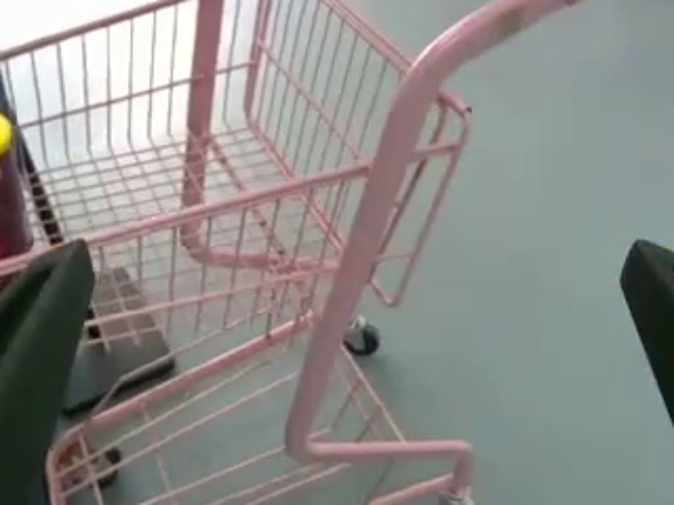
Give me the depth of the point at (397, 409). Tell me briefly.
4.2 ft from the camera.

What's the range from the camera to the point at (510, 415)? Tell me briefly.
Somewhere near 4.2 ft.

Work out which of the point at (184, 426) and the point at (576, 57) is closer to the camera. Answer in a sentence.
It looks like the point at (184, 426) is nearer.

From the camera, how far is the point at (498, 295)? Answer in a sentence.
That's 4.9 ft.

